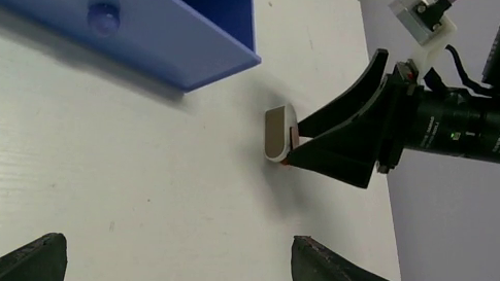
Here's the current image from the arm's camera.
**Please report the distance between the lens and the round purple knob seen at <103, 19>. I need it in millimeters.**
About 233 millimeters

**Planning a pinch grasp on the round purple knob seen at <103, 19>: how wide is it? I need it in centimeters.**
About 1.8 centimeters

